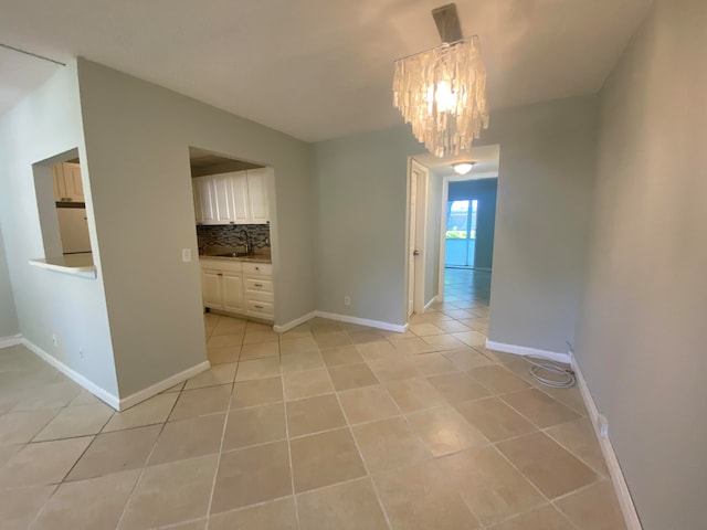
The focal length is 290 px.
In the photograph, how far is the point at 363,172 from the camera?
3.52 meters

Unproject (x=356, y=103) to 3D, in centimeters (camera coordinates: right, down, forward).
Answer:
(2, -143, 256)

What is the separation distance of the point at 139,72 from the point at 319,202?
2.22 metres

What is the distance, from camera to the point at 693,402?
95 centimetres

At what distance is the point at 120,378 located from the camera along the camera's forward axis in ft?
6.92

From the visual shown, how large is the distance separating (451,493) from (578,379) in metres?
1.69

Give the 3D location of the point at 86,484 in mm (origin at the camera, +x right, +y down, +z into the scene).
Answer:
(-1430, 1175, 1549)

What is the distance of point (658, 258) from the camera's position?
125 centimetres

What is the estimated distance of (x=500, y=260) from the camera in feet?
9.53

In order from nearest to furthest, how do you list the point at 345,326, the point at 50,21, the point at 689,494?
the point at 689,494
the point at 50,21
the point at 345,326

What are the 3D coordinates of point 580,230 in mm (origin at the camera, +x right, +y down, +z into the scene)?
(1999, -306, 2545)

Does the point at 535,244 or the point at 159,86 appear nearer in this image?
the point at 159,86

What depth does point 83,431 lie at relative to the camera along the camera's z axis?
1933 mm

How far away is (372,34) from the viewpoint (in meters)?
1.61

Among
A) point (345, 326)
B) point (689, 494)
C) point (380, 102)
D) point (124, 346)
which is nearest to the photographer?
point (689, 494)

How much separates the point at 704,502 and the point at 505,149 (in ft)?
8.61

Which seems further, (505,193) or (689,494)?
(505,193)

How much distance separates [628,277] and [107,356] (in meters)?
3.37

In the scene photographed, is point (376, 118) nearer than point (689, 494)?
No

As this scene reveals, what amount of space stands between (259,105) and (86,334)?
2.34 meters

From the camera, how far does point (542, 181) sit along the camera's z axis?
8.62 ft

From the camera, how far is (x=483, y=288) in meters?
5.90

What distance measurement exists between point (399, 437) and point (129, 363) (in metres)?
2.02
